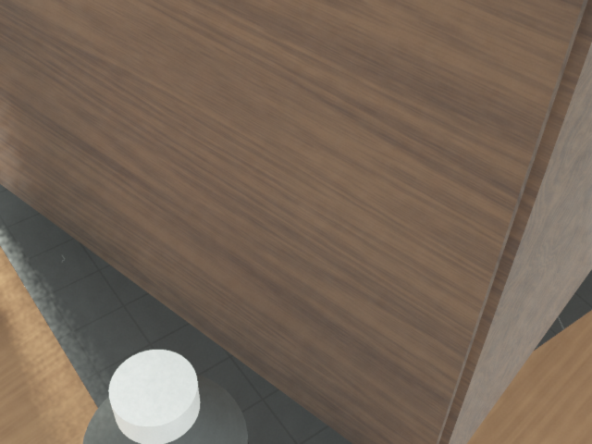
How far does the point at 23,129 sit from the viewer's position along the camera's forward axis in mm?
439

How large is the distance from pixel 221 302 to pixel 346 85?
0.184 meters

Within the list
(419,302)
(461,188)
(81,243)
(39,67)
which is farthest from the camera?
(81,243)

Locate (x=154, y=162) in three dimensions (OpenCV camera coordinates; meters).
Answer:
(-0.066, -0.028, 0.361)

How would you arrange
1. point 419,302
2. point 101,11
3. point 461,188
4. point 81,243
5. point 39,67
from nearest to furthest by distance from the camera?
point 461,188, point 419,302, point 101,11, point 39,67, point 81,243

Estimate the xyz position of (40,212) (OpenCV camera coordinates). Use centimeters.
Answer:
(-16.4, -0.6, 49.9)

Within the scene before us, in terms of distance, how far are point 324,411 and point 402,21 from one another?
235 mm

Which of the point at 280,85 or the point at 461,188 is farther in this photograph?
the point at 280,85

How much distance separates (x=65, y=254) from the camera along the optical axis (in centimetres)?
47.7

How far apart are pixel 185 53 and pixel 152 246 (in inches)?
5.86

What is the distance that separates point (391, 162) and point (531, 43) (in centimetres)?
7.0

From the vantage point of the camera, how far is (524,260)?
26.5 centimetres

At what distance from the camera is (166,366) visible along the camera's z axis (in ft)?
0.891

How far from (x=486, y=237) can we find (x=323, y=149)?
65mm

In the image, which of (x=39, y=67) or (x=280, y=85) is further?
(x=39, y=67)

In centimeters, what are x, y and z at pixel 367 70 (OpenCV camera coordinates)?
(2.2, -4.6, 23.8)

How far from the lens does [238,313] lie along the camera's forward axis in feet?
1.298

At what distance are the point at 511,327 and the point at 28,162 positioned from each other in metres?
0.296

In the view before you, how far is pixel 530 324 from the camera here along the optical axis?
1.204 ft

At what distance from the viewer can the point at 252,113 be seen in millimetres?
289

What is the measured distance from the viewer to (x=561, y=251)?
329 millimetres

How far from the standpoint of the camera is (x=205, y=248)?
0.377 meters
